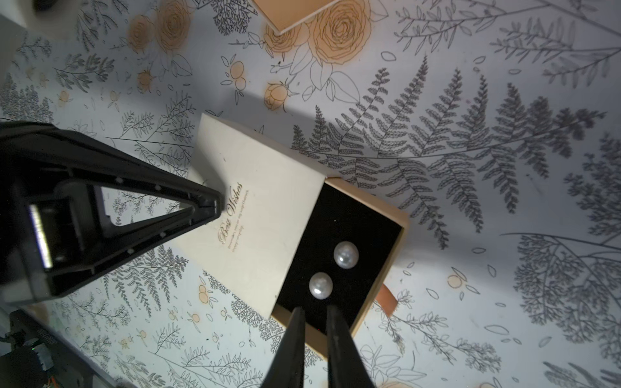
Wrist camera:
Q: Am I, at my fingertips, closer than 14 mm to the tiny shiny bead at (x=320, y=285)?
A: No.
